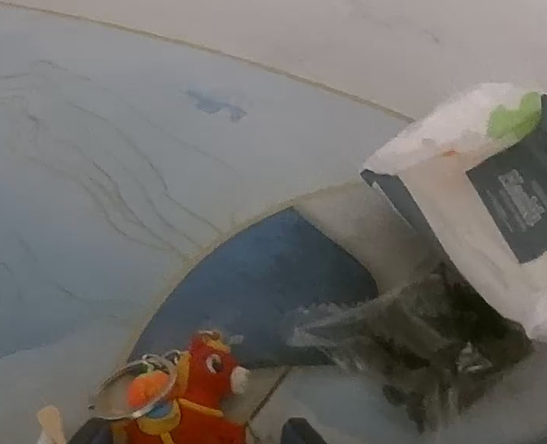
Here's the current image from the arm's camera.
In this image, which is closer: the tabletop at column 60, row 83 or the tissue pack at column 519, row 213? Answer: tissue pack
Which has the lower depth value, pixel column 73, row 182 or pixel column 482, row 341? Answer: pixel column 482, row 341
Camera-to-pixel column 331, row 73 range, in inches? Just the number. Answer: 11.8
Need depth of the toy horse at column 190, row 420 from the camera. I need it in inches. Just the number. Answer: 6.1
Estimate the distance that separates the tissue pack at column 519, row 213 and the tabletop at column 60, row 83. I need it in inches. Just the number. Answer: 9.4
camera-to-pixel column 437, row 86 minus camera-to-pixel column 310, row 190, in inches? Just the number. Answer: 2.3
Does pixel column 319, row 187 sit beyond the 20 inches mark from the camera? Answer: No
